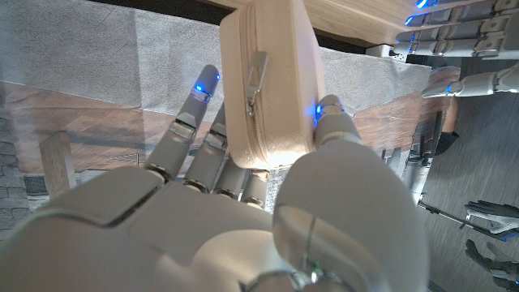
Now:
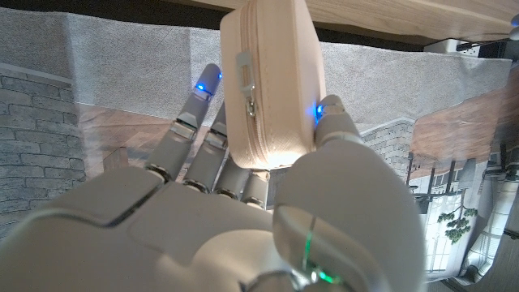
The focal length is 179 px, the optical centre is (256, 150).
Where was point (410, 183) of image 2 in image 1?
hidden
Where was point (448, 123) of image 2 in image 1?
[381, 118]
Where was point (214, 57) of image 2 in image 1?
[163, 42]
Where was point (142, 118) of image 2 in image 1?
[84, 101]
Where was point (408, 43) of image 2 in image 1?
[352, 44]
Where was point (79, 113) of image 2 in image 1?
[4, 93]
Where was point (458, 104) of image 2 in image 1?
[389, 101]
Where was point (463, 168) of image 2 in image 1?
[391, 156]
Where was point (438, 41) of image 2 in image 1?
[375, 45]
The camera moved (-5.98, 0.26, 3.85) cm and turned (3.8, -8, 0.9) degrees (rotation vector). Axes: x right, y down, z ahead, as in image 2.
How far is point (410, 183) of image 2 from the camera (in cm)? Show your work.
Same point in image 1: hidden, so can't triangulate
Depth by eye ≈ 62.4 cm
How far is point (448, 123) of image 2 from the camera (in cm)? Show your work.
Same point in image 1: (381, 118)
Lens distortion: small
Corrected for the turn = (381, 118) rotated by (-3.8, 8, -0.9) degrees = (420, 125)
Disparity in x = 420 − 448 = -28 px
Pixels from centre = 420 − 256 = 164 px
Depth = (focal length × move right − pixels from centre × move ahead) / disparity = (179 × (-5.98) − 164 × 3.85) / (-28) = (-1070.42 − 631.4) / (-28) = -1701.82 / (-28) = 60.8 cm
